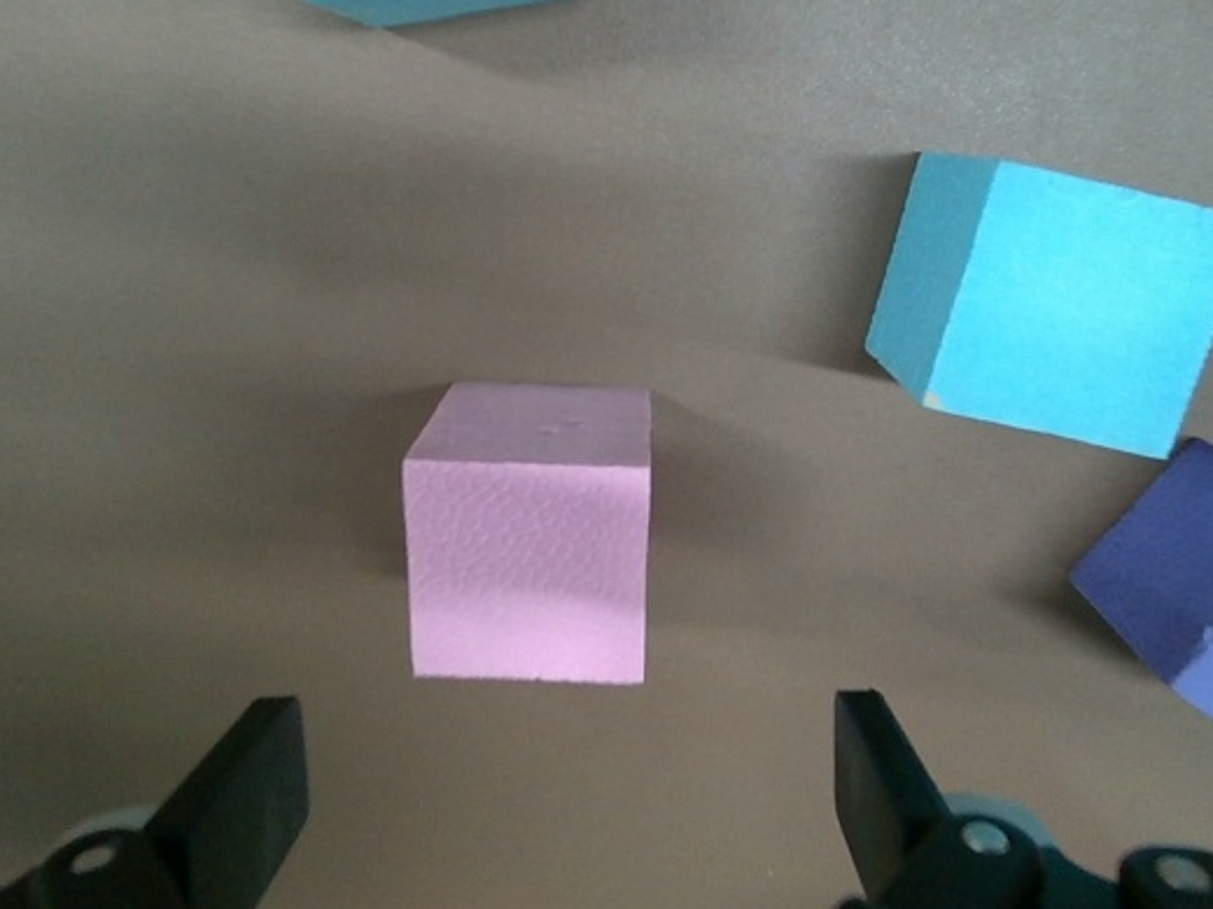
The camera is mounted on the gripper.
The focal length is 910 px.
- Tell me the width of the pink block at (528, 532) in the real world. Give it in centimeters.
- 6 centimeters or so.
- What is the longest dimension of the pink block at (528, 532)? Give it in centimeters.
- Roughly 8 centimeters.
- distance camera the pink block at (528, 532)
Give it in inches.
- Around 8 inches.
